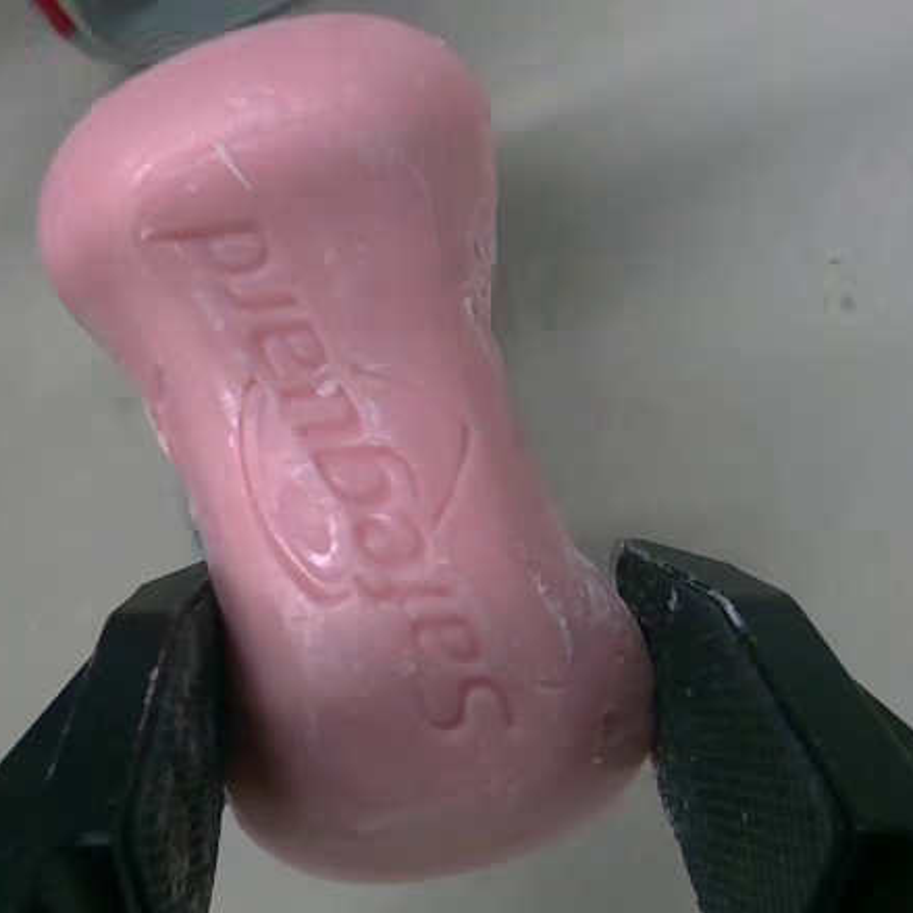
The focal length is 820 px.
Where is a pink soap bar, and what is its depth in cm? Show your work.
Pixel: (267, 227)
Edges: (225, 39), (464, 868)
Size in pixels = sqrt((464 - 225)^2 + (868 - 39)^2) = 863 px
True size ≈ 8.5 cm
Distance = focal length * true size / size in pixels = 820 * 8.5 / 863 = 8.1 cm
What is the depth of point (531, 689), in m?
0.076
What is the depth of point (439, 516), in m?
0.077
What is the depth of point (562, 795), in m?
0.079
